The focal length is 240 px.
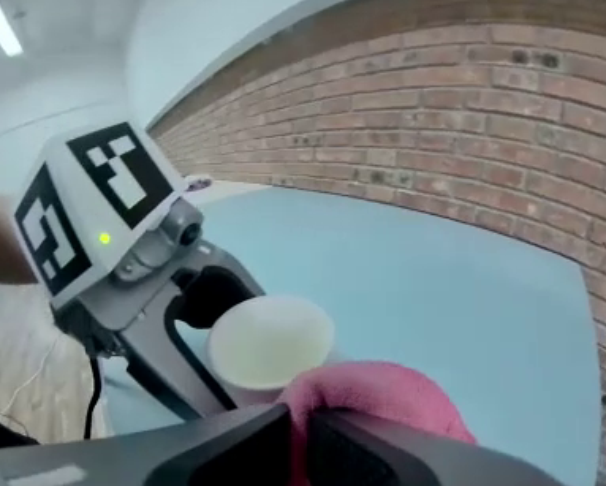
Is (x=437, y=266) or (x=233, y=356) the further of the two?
(x=437, y=266)

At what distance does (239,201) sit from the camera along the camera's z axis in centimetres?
90.1

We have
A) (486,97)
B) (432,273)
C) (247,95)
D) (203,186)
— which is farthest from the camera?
(203,186)

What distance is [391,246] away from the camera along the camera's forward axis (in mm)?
458

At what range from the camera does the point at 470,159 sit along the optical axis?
530mm

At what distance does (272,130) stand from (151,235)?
1.048m

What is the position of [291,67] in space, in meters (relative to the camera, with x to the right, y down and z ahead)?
(-0.041, -0.686, 0.855)

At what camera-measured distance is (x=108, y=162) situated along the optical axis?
0.318 feet

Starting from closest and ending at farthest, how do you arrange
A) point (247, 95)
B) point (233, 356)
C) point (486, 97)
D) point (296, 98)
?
1. point (233, 356)
2. point (486, 97)
3. point (296, 98)
4. point (247, 95)

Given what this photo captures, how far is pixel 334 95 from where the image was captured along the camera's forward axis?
77.0 centimetres

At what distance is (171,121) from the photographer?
78.04 inches

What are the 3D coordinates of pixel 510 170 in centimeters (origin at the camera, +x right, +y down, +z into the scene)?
(48.2, -19.2, 46.3)

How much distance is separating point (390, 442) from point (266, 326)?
0.335ft

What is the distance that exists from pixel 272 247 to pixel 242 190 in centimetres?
71.6

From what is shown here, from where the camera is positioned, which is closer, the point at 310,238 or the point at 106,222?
the point at 106,222

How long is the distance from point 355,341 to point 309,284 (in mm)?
128

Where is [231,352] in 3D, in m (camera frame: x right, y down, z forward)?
(-0.044, 0.066, 0.132)

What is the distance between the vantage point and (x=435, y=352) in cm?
21.2

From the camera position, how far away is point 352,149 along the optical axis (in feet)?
2.586

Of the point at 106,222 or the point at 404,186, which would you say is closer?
the point at 106,222

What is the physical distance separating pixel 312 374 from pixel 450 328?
23.0cm

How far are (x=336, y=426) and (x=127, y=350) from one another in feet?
0.361

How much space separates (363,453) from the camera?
0.184 ft
